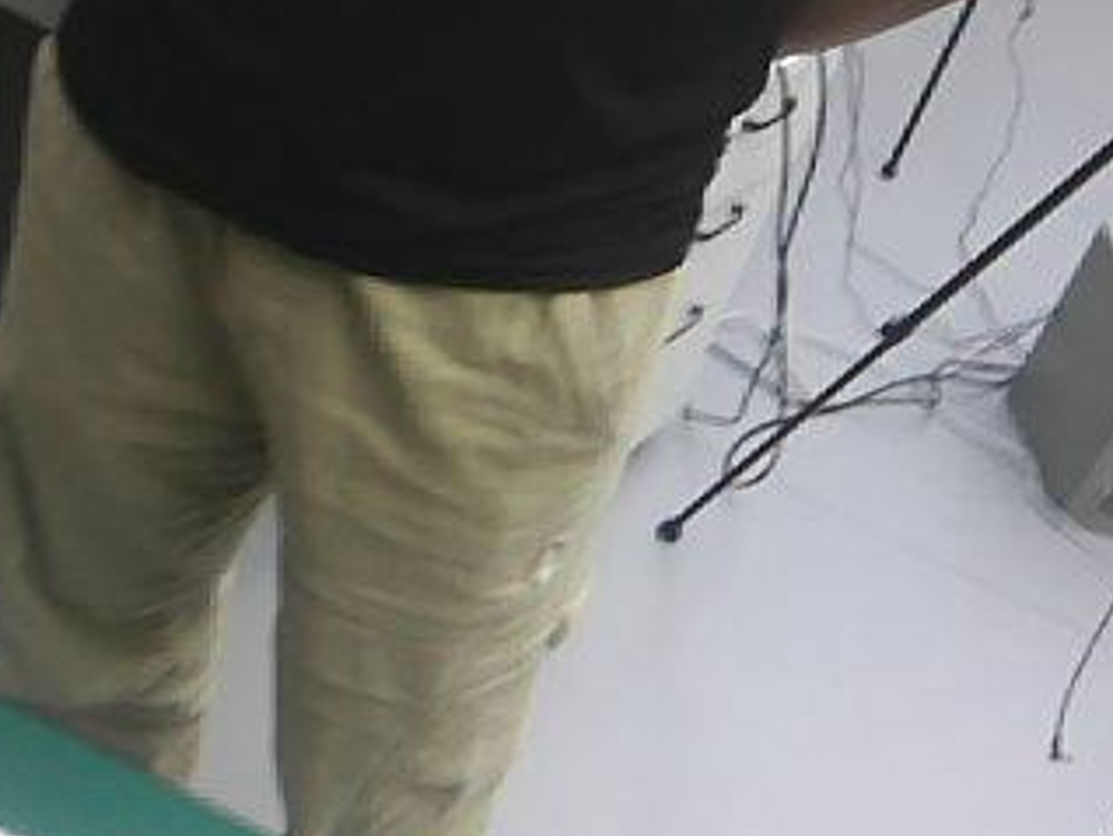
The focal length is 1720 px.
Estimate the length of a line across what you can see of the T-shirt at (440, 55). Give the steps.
Real size ≈ 34.3 cm
Opposite edges: (61, 55), (771, 55)
Size in pixels = 771 - 61 = 710 px
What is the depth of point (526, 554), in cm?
93.2
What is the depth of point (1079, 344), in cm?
255.2
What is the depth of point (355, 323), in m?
0.820
